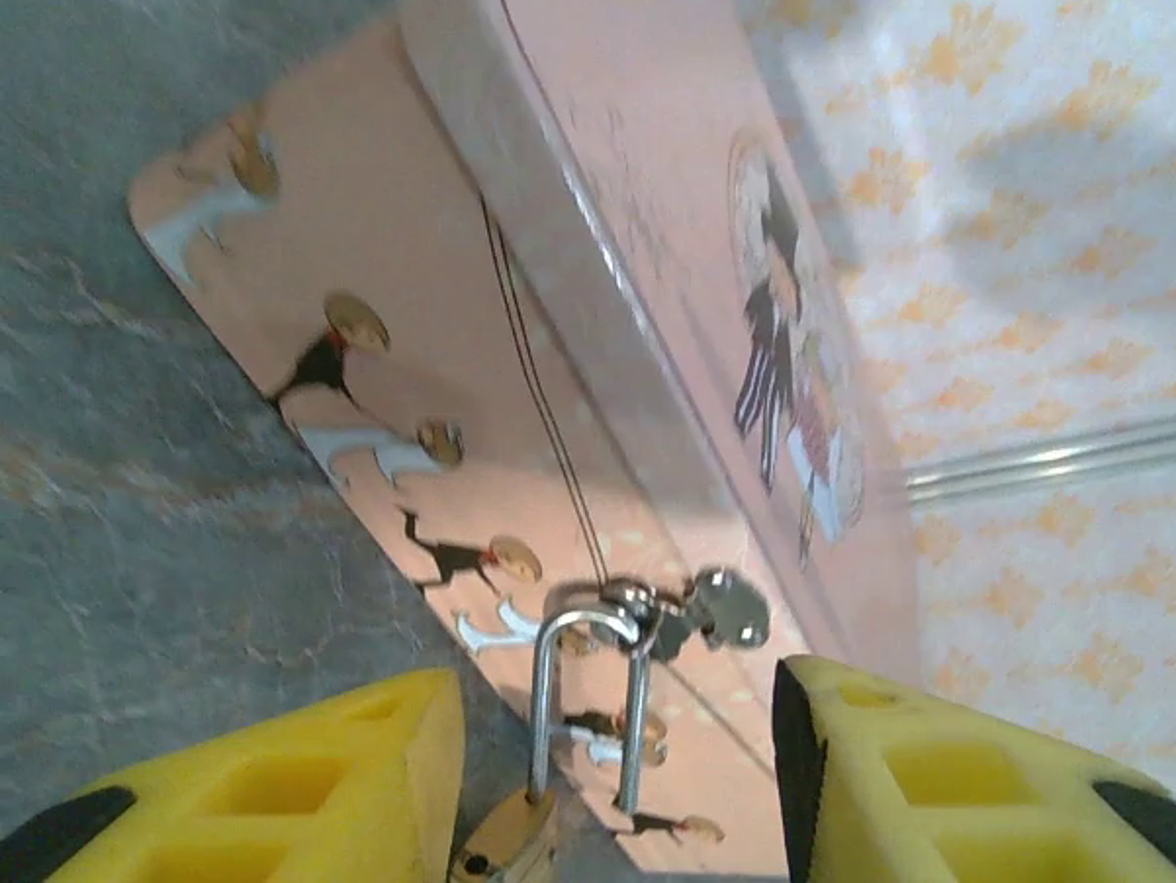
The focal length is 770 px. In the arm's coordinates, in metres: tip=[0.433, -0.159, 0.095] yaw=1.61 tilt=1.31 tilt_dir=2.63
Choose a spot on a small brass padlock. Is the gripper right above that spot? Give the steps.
Small brass padlock: at (511, 848)
Spot straight below the gripper: (190, 741)
Offset right in the picture ≈ 0.069 m
Offset up in the picture ≈ -0.016 m
Picture right, in the arm's axes = (cos(yaw), sin(yaw)) = (cos(1.61), sin(1.61)) = (-0.039, 0.999)
Picture up, in the arm's axes = (-sin(yaw), cos(yaw)) = (-0.999, -0.039)
Move = offset right · picture right + offset up · picture up = 0.069 · (-0.039, 0.999) + (-0.016) · (-0.999, -0.039) = (0.013, 0.070) m
Target = tip + move = (0.433, -0.159) + (0.013, 0.070) = (0.446, -0.089) m
Distance to move = √(0.013² + 0.070²) = 0.071 m
Lined up (within 0.02 m)? 0.071 ≥ 0.02, so no
